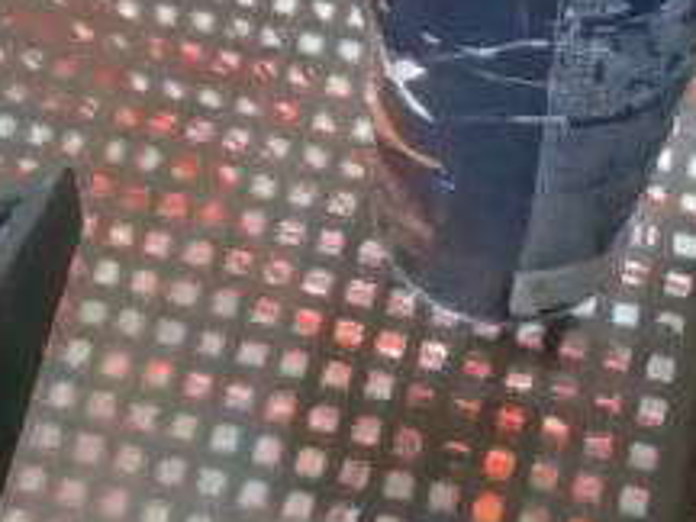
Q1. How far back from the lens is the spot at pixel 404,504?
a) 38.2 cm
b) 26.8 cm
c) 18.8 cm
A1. b

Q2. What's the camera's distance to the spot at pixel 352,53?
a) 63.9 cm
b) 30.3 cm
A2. b

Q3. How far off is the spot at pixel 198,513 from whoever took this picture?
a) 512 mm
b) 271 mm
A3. b

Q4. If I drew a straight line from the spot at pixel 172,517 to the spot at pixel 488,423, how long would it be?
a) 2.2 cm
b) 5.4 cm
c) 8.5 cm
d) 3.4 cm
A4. c

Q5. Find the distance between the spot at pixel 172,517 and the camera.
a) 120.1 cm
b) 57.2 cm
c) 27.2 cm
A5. c

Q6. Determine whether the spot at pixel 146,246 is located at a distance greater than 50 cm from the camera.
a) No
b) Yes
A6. a

